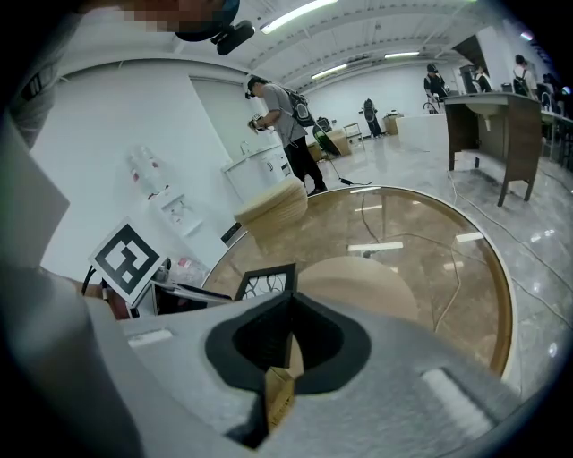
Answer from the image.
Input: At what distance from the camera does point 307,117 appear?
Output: 113.7 centimeters
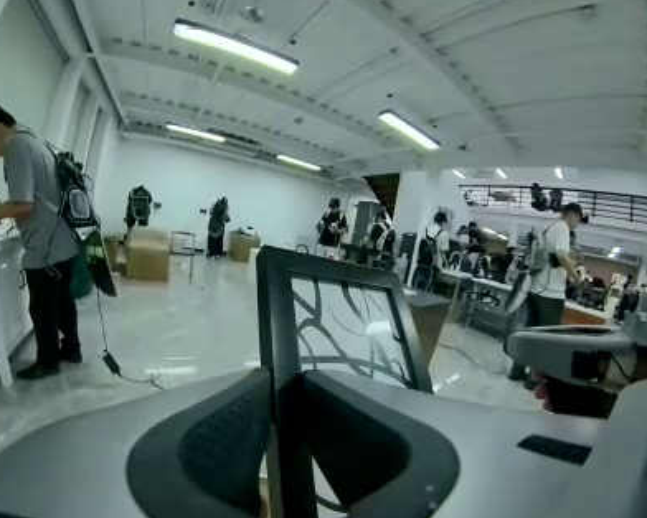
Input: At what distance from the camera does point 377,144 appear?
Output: 418.4 centimeters
